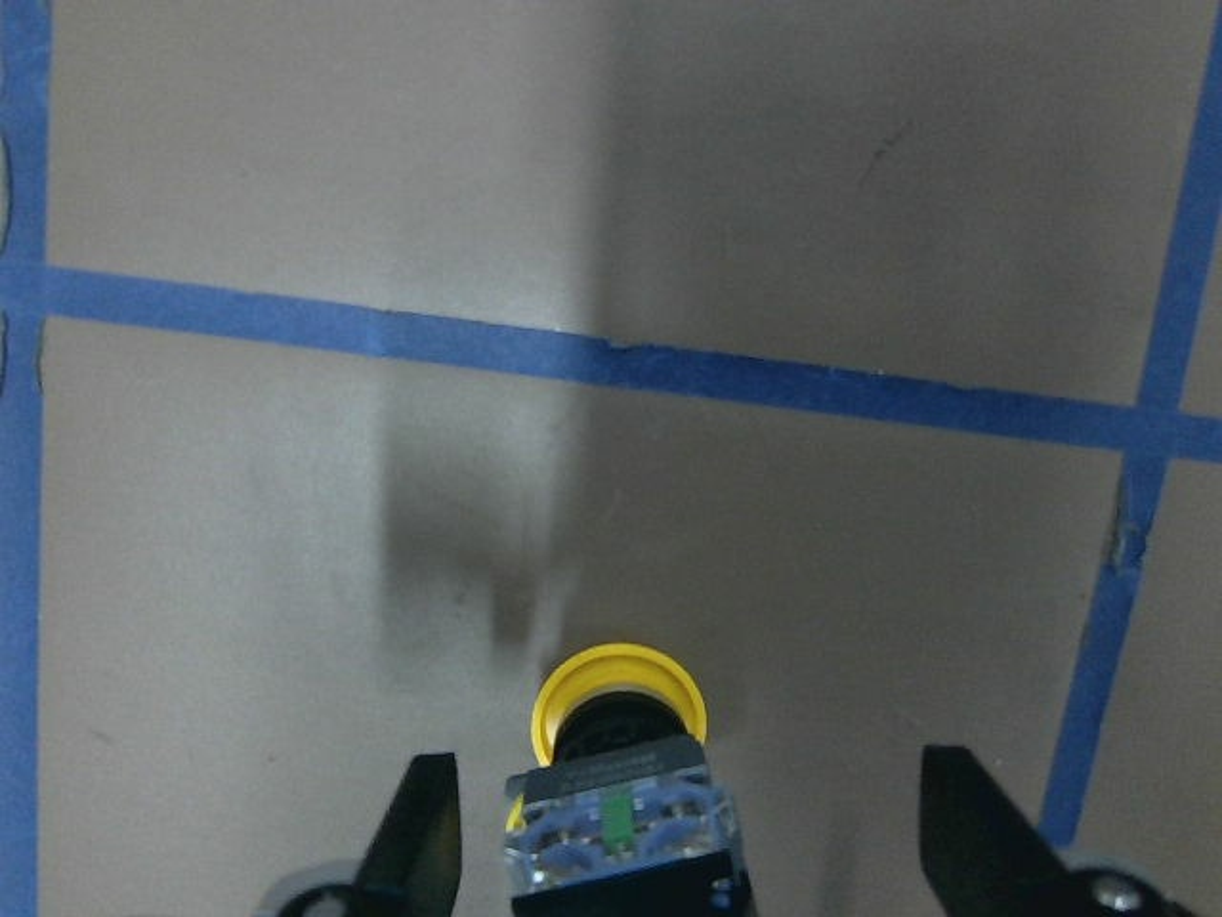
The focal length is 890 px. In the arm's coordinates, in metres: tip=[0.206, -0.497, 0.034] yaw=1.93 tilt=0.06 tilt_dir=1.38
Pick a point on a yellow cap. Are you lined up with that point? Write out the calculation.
Yellow cap: at (608, 667)
Where the gripper would land: (685, 779)
Offset right in the picture ≈ -0.012 m
Offset up in the picture ≈ 0.009 m
Picture right, in the arm's axes = (cos(yaw), sin(yaw)) = (cos(1.93), sin(1.93)) = (-0.352, 0.936)
Picture up, in the arm's axes = (-sin(yaw), cos(yaw)) = (-0.936, -0.352)
Move = offset right × picture right + offset up × picture up = -0.012 × (-0.352, 0.936) + 0.009 × (-0.936, -0.352) = (-0.004, -0.014) m
Goal = tip + move = (0.206, -0.497) + (-0.004, -0.014) = (0.202, -0.511) m
Length of the move = √((-0.004)² + (-0.014)²) = 0.015 m
Lined up (within 0.02 m)? 0.015 < 0.02, so yes
